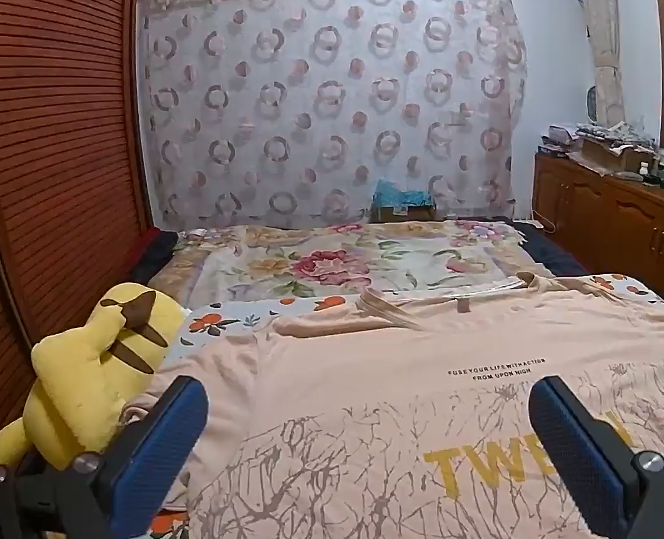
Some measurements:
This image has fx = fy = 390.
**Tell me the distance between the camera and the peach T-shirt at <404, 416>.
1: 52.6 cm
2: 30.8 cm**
2

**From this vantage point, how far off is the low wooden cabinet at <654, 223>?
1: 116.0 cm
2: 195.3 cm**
1

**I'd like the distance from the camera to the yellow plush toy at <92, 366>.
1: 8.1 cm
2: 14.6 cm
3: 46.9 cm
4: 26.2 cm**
3

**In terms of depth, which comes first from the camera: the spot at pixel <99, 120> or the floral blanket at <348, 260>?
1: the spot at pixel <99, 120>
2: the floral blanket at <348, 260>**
1

